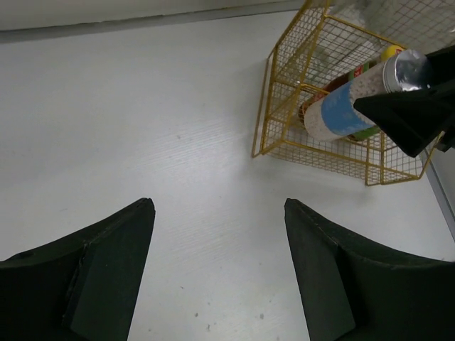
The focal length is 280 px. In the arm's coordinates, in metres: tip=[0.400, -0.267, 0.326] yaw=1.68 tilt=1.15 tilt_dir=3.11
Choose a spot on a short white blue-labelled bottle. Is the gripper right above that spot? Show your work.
Short white blue-labelled bottle: pixel (332, 118)
Going straight down, the gripper lands at: (170, 230)
Offset right in the picture ~ 0.174 m
Offset up in the picture ~ 0.125 m
Picture right, in the arm's axes = (cos(yaw), sin(yaw)) = (cos(1.68), sin(1.68)) = (-0.109, 0.994)
Picture up, in the arm's axes = (-sin(yaw), cos(yaw)) = (-0.994, -0.109)
Move = offset right * picture right + offset up * picture up = 0.174 * (-0.109, 0.994) + 0.125 * (-0.994, -0.109) = (-0.143, 0.159) m
Goal = tip + move = (0.400, -0.267) + (-0.143, 0.159) = (0.257, -0.108) m
Distance to move = sqrt((-0.143)**2 + 0.159**2) = 0.214 m
Lined up (within 0.02 m)? 0.214 >= 0.02, so no
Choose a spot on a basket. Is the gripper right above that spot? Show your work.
Basket: pixel (302, 46)
Going straight down, the gripper lands at: (170, 230)
Offset right in the picture ~ 0.165 m
Offset up in the picture ~ 0.255 m
Picture right, in the arm's axes = (cos(yaw), sin(yaw)) = (cos(1.68), sin(1.68)) = (-0.109, 0.994)
Picture up, in the arm's axes = (-sin(yaw), cos(yaw)) = (-0.994, -0.109)
Move = offset right * picture right + offset up * picture up = 0.165 * (-0.109, 0.994) + 0.255 * (-0.994, -0.109) = (-0.271, 0.136) m
Goal = tip + move = (0.400, -0.267) + (-0.271, 0.136) = (0.129, -0.131) m
Distance to move = sqrt((-0.271)**2 + 0.136**2) = 0.303 m
Lined up (within 0.02 m)? 0.303 >= 0.02, so no
